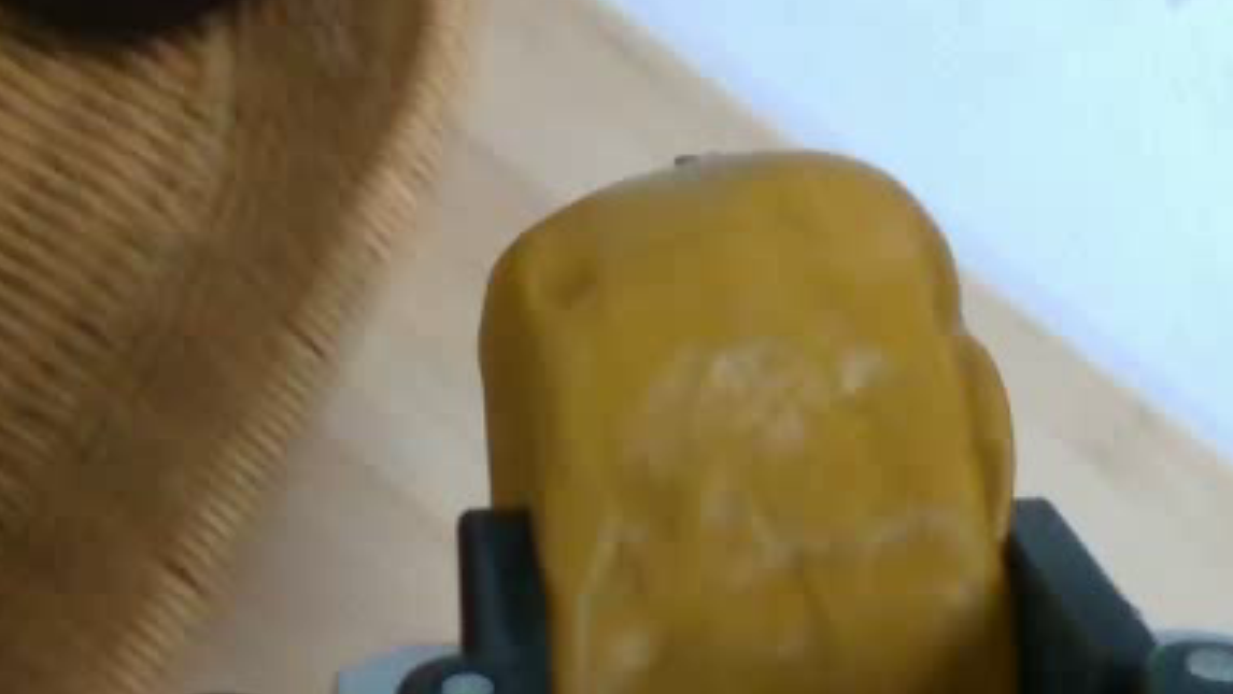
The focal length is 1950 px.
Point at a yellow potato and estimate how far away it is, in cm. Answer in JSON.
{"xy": [760, 553], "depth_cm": 17.4}
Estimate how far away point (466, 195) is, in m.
0.43
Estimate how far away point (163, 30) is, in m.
0.38
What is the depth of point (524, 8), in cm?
44.1
